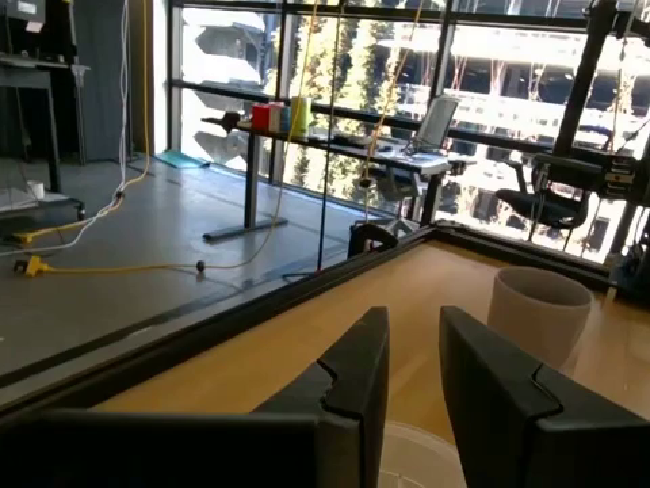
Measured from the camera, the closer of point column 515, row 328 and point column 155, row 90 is point column 515, row 328.
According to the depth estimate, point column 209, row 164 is 4.8 m from the camera.
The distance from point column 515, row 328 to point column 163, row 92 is 4.9 m.
